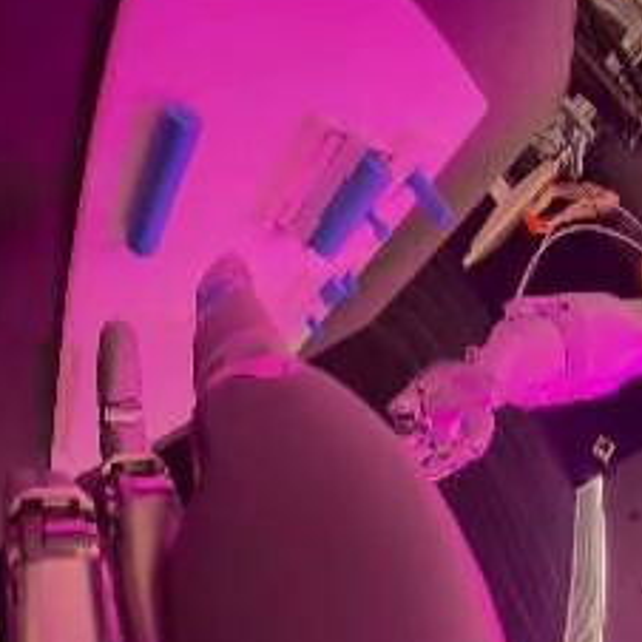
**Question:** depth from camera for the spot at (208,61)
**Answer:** 12.4 centimetres

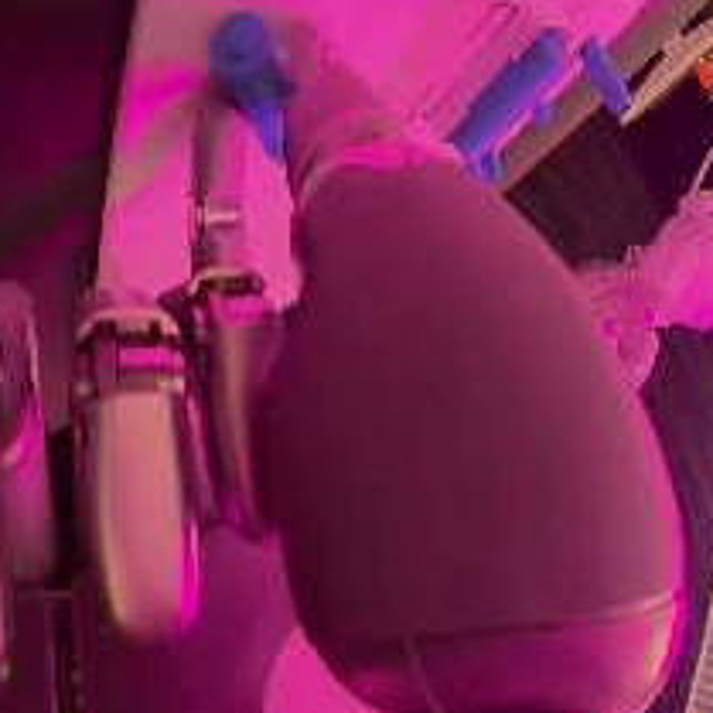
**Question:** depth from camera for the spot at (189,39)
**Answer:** 8.7 centimetres

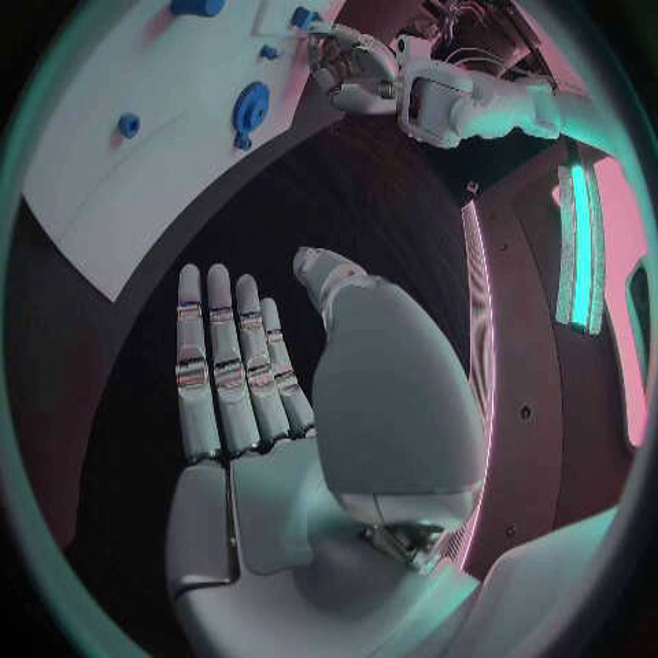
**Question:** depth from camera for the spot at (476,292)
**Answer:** 170.4 centimetres

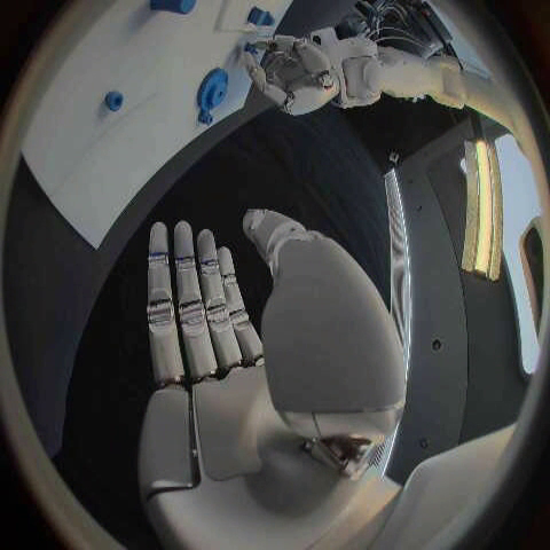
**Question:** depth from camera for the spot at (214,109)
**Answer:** 21.8 centimetres

